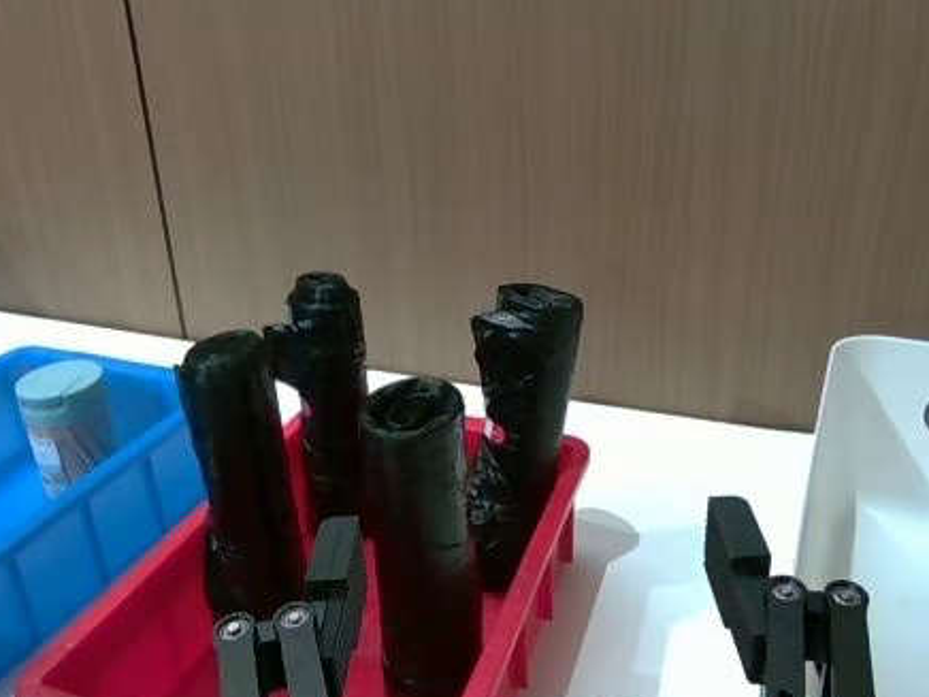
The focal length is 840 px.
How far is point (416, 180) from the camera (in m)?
0.636
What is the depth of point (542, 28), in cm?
56.4
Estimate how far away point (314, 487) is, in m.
0.484
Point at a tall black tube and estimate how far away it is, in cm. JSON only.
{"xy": [252, 568], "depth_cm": 39.3}
